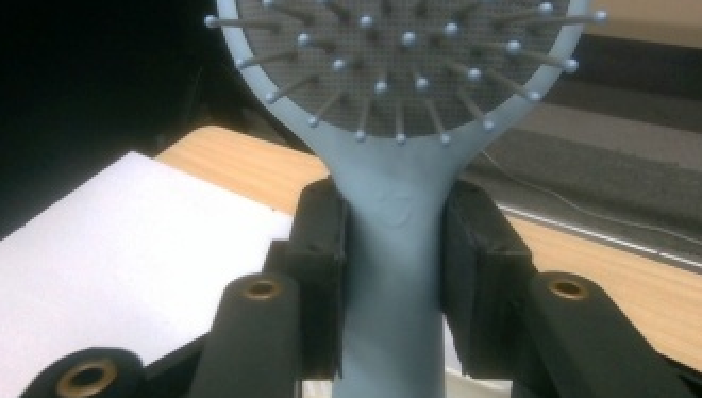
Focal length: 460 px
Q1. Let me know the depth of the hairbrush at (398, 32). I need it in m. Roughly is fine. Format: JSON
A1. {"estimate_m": 0.08}

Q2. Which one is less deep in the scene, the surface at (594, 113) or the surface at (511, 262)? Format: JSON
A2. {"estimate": "surface at (511, 262)"}

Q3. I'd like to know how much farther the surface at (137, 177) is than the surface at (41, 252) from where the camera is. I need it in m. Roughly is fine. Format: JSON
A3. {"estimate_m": 0.07}

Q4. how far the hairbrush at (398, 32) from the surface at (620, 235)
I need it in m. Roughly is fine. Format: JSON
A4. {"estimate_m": 1.44}

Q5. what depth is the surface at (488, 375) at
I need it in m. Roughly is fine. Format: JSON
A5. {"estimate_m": 0.08}

